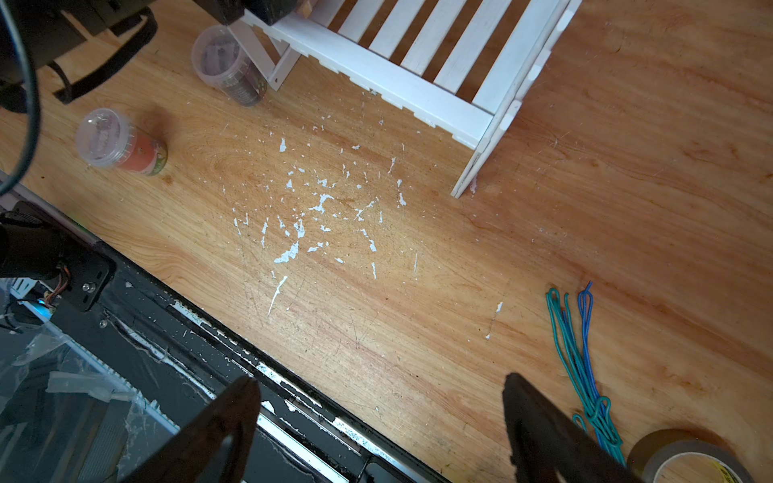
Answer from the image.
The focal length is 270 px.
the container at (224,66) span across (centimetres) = 6
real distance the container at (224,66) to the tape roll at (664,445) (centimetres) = 60
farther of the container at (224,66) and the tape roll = container
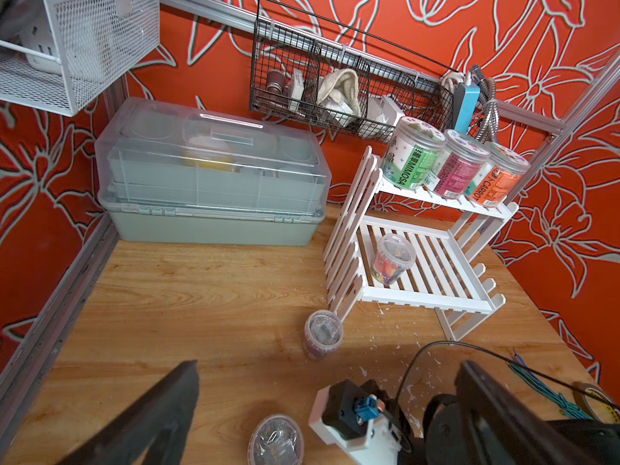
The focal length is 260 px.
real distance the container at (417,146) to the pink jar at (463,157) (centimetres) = 9
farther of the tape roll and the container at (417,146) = tape roll
